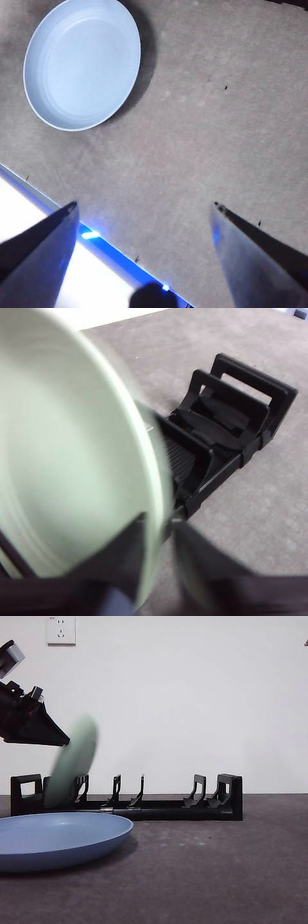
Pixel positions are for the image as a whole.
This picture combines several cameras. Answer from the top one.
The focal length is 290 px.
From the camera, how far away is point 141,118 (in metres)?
0.40

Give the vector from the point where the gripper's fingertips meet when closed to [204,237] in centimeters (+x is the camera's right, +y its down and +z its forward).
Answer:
(6.4, 7.7, 22.0)

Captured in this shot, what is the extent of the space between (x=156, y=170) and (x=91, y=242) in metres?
0.14

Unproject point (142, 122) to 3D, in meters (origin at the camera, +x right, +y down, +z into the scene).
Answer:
(-0.016, -0.044, 0.396)

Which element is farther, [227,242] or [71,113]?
[71,113]

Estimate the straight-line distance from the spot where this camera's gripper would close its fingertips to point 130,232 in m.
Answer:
0.27

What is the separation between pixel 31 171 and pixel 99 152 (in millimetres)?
126

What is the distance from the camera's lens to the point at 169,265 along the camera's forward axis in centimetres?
36.8

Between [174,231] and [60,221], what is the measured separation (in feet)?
0.92

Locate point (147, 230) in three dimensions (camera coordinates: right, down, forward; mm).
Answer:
(-8, 100, 381)

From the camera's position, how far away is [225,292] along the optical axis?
0.34 m

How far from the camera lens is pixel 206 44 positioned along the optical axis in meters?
0.37

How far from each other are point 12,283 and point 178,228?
306mm

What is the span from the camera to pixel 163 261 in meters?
0.37

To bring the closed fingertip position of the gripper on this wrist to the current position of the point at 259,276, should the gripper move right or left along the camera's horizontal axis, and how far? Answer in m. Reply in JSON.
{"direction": "right", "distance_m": 0.035}

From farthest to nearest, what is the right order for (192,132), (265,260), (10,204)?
(10,204), (192,132), (265,260)

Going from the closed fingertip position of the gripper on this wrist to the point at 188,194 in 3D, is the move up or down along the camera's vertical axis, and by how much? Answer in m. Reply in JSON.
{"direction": "down", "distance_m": 0.025}

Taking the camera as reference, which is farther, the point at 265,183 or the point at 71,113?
the point at 71,113

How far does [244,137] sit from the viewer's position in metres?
0.35

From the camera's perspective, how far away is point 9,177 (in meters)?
0.47

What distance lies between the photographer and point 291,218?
0.32 m

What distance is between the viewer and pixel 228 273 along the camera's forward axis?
0.374ft

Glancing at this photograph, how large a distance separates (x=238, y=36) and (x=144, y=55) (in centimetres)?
12.5

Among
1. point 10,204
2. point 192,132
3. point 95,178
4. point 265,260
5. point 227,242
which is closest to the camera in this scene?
point 265,260

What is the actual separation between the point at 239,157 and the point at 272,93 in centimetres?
8.3

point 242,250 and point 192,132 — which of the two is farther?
point 192,132

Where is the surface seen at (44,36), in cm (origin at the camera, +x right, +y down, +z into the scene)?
(-16.9, -18.2, 44.5)
